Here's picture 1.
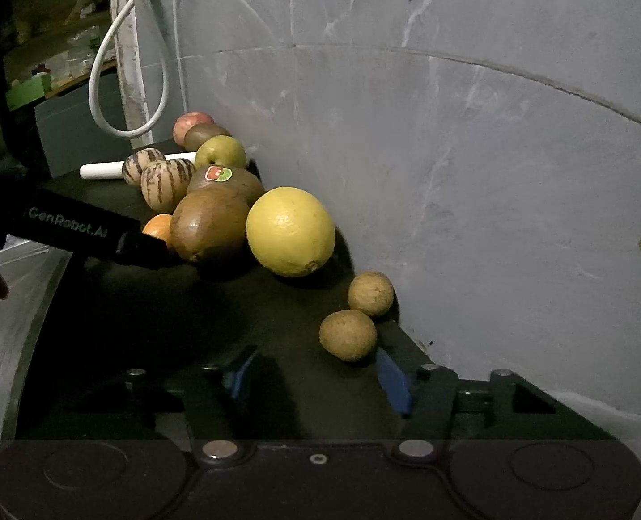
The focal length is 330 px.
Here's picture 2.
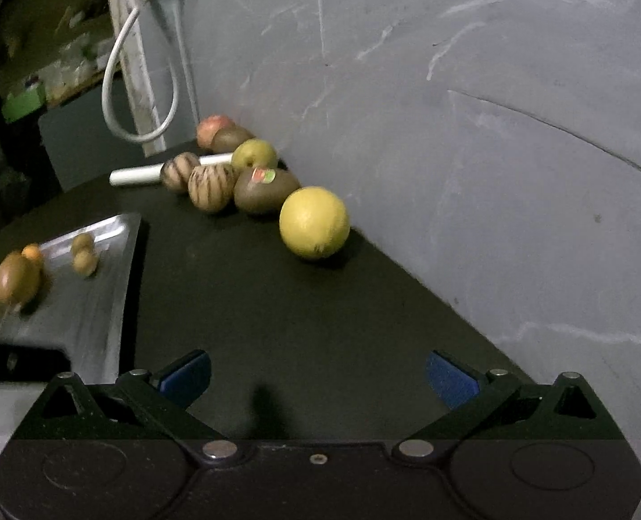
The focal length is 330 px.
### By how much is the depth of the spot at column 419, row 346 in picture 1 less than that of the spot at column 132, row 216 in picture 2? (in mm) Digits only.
152

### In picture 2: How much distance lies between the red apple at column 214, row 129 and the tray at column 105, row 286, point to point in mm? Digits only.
297

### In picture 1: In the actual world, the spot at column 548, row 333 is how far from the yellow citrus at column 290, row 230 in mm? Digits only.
142

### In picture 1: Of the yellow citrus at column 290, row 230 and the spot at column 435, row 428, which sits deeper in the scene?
yellow citrus at column 290, row 230

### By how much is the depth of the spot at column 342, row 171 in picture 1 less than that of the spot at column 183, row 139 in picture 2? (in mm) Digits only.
578

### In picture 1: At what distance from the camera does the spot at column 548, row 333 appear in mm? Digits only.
106

